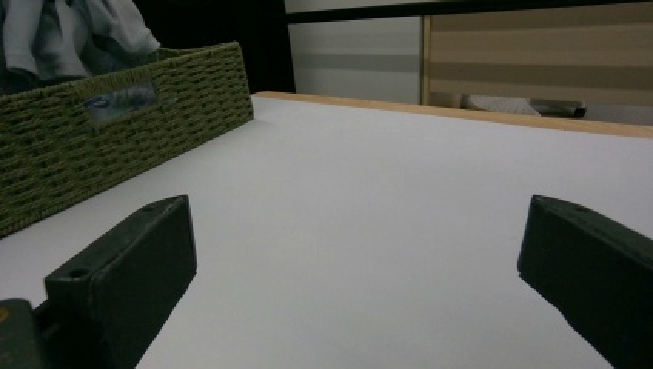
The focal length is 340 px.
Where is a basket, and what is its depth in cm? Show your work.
Position in the image: (71, 154)
Edges: (90, 79), (134, 174)
Span in pixels = √((134 - 90)² + (174 - 79)²) = 105 px
True span ≈ 11.5 cm
Distance = focal length · true span / span in pixels = 340 · 11.5 / 105 = 37.2 cm
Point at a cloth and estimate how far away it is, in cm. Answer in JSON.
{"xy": [71, 39], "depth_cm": 35.2}
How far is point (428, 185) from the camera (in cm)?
31.7
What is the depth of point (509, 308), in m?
0.19
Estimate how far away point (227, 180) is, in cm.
37.2
